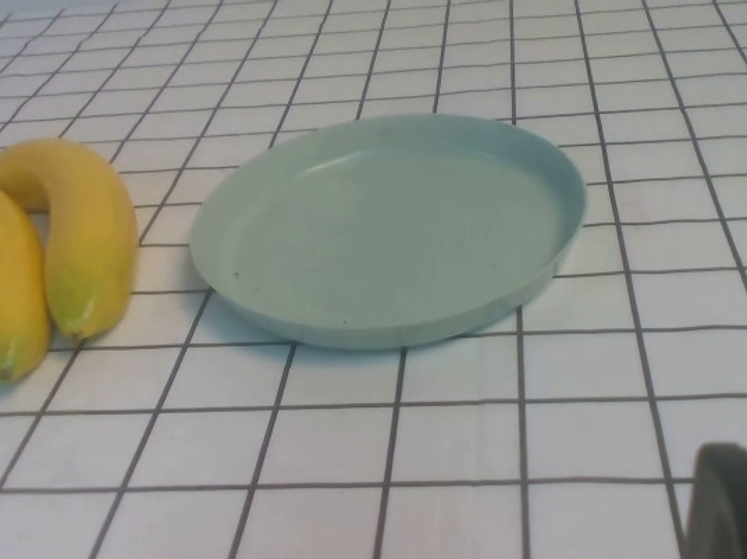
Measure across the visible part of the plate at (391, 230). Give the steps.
Actual size ≈ 18.4 cm
Edges: (191, 251), (583, 213)
Size in pixels = √((583 − 191)² + (251 − 213)²) = 394 px
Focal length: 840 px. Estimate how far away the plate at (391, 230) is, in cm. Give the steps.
Distance from the camera = focal length × actual size ÷ size in pixels = 840 × 18.4 ÷ 394 = 39.2 cm
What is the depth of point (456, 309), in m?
0.366
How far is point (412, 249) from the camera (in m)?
0.404
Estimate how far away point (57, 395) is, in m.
0.351
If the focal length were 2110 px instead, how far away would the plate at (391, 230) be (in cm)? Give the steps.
Distance from the camera = focal length × actual size ÷ size in pixels = 2110 × 18.4 ÷ 394 = 98.5 cm
